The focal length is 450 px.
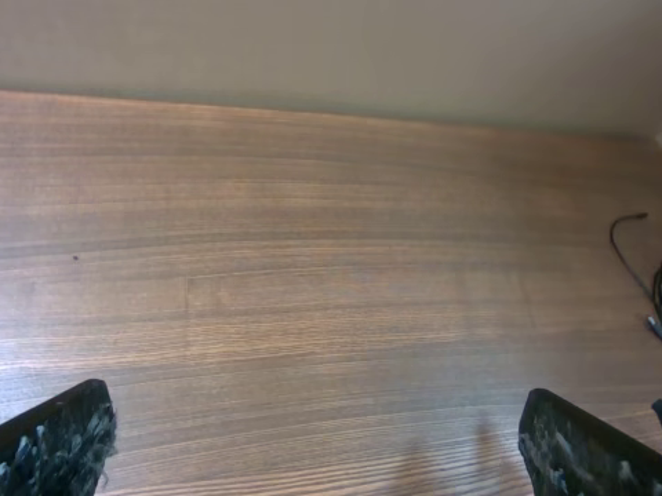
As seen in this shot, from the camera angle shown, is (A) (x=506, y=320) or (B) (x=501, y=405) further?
(A) (x=506, y=320)

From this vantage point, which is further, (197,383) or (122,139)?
(122,139)

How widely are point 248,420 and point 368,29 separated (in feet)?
1.711

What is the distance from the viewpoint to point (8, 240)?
0.500m

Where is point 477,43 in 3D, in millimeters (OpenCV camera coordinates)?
(217, -302, 660)

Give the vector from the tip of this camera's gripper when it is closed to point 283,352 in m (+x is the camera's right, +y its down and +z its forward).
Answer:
(-0.054, 0.089, 0.433)

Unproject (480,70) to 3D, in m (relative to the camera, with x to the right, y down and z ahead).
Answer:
(0.237, -0.281, 0.709)

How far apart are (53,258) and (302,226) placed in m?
0.304

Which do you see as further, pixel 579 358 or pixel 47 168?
pixel 579 358

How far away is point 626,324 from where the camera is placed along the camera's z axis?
0.693m

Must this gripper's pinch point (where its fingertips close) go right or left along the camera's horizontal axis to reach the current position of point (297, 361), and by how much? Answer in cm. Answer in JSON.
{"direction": "left", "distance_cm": 3.8}

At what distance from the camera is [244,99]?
68.8cm

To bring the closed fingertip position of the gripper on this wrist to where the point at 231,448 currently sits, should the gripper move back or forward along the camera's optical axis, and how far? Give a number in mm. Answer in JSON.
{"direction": "forward", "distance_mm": 371}

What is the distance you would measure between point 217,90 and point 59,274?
341 millimetres

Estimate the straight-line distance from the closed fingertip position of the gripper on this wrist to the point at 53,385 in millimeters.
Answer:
463

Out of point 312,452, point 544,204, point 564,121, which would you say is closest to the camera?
point 312,452

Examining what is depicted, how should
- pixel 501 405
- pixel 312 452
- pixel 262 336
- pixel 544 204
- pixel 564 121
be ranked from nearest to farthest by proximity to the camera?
1. pixel 312 452
2. pixel 262 336
3. pixel 501 405
4. pixel 544 204
5. pixel 564 121

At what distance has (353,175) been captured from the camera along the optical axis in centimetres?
67.9

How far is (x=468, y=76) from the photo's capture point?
717mm

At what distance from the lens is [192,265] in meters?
0.546

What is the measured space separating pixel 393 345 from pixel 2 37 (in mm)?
615

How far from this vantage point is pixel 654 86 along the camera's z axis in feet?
2.645

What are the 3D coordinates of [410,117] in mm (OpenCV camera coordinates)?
(137, -225, 775)

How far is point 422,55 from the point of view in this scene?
666mm

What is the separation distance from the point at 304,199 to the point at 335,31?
0.231 meters

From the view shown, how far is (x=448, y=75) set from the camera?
2.322ft

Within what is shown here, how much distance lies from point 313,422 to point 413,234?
0.301m
